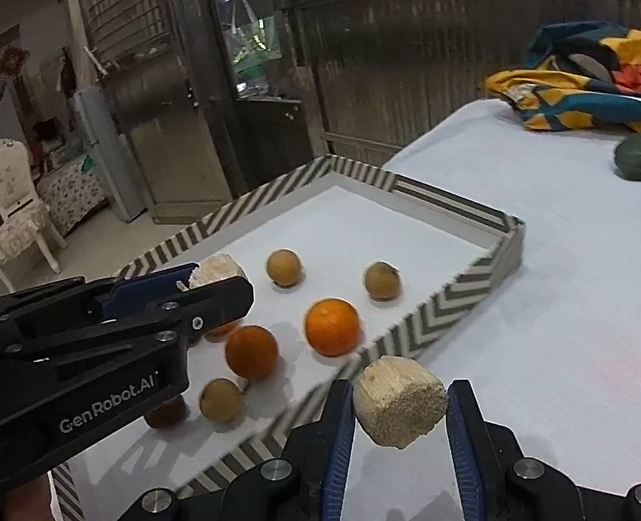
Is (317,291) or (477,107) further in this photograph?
(477,107)

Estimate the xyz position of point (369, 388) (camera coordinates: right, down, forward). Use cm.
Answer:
(1.3, 3.6, 10.9)

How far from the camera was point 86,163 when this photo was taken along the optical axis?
2.85 m

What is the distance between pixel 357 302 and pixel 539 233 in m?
0.16

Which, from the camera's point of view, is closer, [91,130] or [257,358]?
[257,358]

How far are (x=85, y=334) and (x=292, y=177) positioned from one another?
0.30m

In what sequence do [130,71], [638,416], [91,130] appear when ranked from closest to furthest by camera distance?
[638,416]
[130,71]
[91,130]

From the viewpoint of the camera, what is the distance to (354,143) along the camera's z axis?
1.16m

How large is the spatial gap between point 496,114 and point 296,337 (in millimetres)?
460

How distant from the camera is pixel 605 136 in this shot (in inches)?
15.78

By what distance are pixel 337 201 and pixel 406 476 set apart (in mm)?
277

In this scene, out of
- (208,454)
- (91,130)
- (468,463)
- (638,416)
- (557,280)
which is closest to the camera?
(468,463)

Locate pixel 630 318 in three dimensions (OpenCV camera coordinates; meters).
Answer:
(0.192, 0.034, 0.195)

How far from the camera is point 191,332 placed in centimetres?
15.0

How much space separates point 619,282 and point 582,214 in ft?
0.29

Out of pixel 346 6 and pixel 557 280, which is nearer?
pixel 557 280

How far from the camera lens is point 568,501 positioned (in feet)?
0.18

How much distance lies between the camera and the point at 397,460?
0.575 feet

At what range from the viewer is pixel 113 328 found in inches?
4.73

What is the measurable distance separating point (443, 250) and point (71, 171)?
3.37 m

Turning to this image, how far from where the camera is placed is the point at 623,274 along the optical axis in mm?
225

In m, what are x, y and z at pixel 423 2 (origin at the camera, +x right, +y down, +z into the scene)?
(0.188, -0.549, 0.703)

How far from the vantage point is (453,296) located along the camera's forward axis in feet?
0.71
